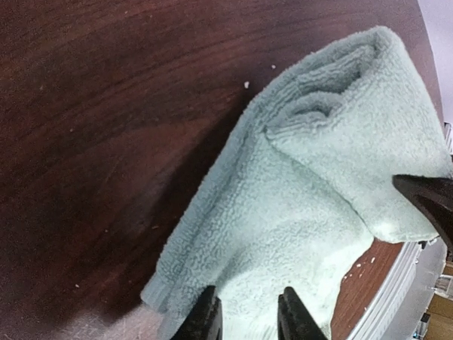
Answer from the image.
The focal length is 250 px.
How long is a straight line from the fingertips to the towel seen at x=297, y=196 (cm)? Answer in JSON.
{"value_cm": 4.9}

